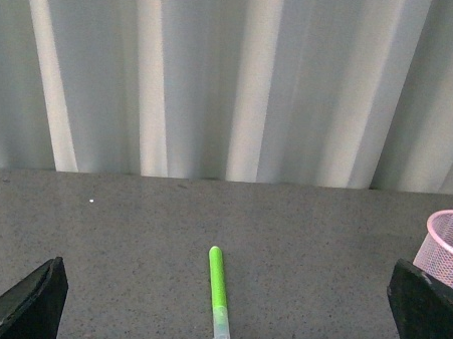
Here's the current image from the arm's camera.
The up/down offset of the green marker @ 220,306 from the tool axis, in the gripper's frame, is 9.8 inches down.
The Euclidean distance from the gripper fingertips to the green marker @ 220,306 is 13.4 inches.
